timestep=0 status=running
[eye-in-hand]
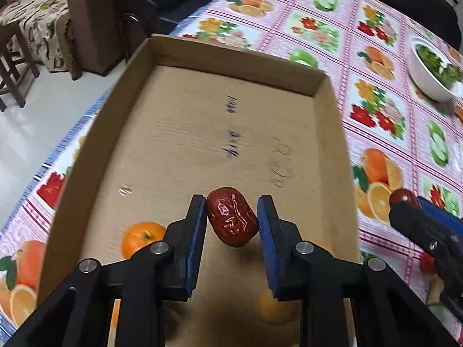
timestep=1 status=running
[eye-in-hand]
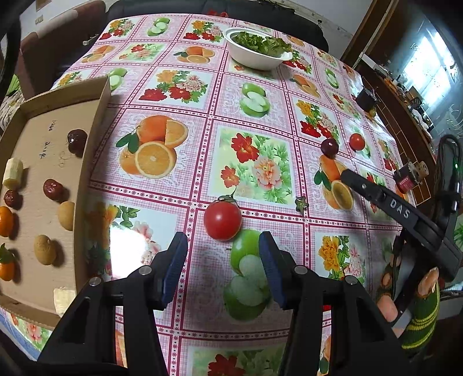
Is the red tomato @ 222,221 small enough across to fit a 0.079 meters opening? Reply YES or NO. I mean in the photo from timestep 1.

YES

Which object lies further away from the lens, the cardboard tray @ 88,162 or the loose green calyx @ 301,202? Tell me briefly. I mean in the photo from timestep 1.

The loose green calyx is the farther one.

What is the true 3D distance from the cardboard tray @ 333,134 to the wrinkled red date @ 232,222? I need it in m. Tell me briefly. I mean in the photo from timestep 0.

About 0.150 meters.

